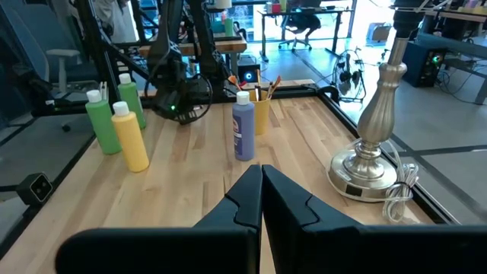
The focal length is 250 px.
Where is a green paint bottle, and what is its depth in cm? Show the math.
Location: (99, 110)
Edge pixels: (91, 91), (114, 153)
Span in pixels = √((114 - 91)² + (153 - 91)²) = 66 px
Real span ≈ 16.4 cm
Distance from the camera = focal length × real span / span in pixels = 250 × 16.4 / 66 = 62.1 cm
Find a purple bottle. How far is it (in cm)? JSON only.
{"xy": [244, 113], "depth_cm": 52.8}
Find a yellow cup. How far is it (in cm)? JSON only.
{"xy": [262, 105], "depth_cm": 64.0}
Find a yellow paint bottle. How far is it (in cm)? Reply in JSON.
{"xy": [124, 119], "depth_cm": 50.2}
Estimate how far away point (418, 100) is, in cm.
277.2
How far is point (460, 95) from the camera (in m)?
2.820
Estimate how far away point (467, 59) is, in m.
2.787
